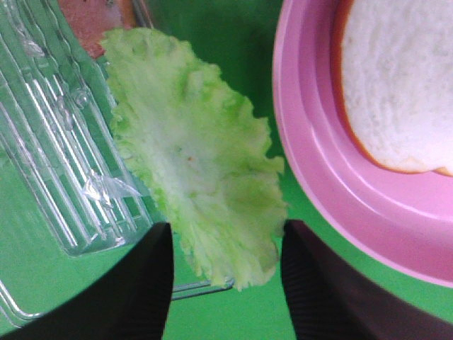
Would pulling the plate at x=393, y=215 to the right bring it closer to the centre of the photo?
no
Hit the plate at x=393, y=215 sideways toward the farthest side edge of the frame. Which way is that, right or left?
left
